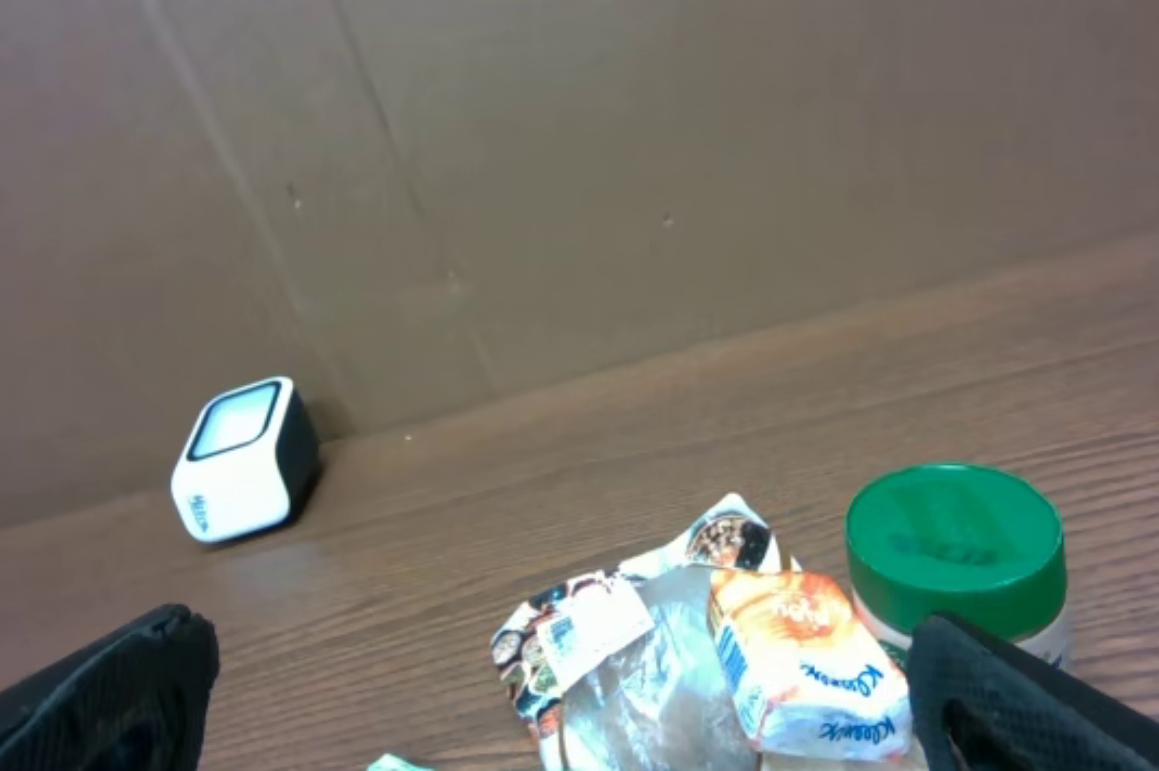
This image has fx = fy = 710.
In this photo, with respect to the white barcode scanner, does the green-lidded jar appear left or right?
right
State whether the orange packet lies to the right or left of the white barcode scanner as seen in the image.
right
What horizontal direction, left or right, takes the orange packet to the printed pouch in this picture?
left
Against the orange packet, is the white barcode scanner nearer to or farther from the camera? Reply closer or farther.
farther
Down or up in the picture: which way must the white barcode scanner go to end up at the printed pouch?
down
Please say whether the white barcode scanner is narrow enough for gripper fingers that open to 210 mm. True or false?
true
